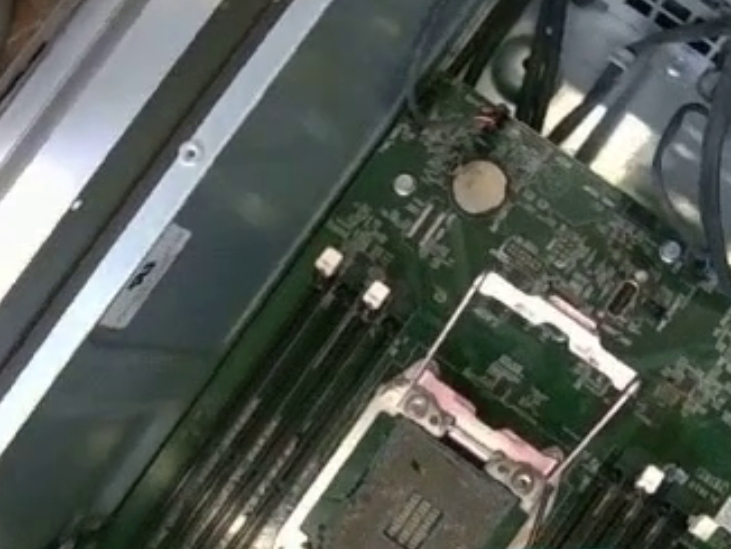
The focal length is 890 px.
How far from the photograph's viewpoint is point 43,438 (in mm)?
236

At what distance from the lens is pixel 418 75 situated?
0.32 m

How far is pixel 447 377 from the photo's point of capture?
322 millimetres

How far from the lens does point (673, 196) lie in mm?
334

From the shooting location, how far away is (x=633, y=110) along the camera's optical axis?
0.34 meters

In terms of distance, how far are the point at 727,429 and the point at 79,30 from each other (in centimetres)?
30.0

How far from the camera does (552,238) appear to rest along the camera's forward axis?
32.4 cm

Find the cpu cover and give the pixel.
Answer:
[559,330]

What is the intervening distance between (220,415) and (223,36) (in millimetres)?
173

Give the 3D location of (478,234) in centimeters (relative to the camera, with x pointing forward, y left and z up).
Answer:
(32.7, -4.2, 1.5)

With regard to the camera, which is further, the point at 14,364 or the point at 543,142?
the point at 543,142

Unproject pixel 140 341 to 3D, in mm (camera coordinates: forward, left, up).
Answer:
(249, 61, -19)

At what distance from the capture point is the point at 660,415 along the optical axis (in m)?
0.31

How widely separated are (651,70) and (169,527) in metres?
0.25

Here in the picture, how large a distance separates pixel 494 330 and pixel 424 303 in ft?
0.09

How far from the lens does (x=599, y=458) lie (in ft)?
1.03

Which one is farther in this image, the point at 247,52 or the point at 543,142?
the point at 543,142

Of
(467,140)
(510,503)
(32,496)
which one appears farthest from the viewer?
(467,140)
